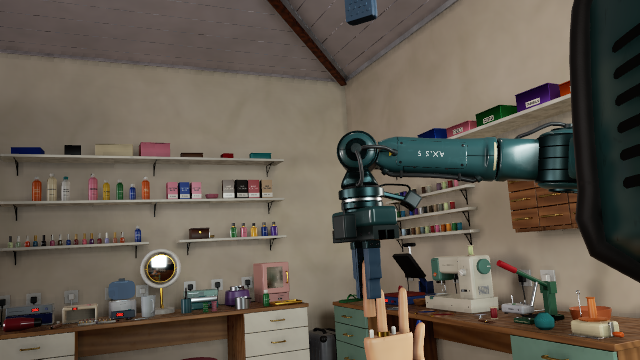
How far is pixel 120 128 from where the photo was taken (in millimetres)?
3703

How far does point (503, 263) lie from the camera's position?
6.885 feet

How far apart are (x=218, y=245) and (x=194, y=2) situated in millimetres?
1741

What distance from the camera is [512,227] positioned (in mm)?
2696

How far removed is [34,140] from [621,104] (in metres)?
3.865

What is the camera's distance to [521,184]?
2.420 metres

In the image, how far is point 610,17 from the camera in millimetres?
227

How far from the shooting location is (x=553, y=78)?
96.69 inches

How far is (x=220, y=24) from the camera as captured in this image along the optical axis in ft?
11.489

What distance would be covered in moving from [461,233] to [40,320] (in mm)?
2508

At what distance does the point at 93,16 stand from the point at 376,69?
6.712ft

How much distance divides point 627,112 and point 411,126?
3.404 m

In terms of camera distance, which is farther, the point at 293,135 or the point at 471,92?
the point at 293,135

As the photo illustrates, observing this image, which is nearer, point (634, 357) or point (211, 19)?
point (634, 357)

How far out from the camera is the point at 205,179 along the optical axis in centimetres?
389.4

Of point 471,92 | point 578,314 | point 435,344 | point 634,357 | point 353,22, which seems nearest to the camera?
point 353,22

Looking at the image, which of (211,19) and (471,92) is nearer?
(471,92)

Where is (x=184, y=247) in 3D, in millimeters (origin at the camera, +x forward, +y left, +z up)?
(3755, 1001, -498)

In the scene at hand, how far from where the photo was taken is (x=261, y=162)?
395.9 cm

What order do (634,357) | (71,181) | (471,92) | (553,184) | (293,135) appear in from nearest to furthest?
(553,184), (634,357), (471,92), (71,181), (293,135)

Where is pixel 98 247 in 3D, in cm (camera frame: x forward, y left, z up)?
(352.4, 153.5, -46.8)

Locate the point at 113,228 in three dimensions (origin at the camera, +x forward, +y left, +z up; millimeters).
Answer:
(3581, 1454, -342)

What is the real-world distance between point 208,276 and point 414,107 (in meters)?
1.943
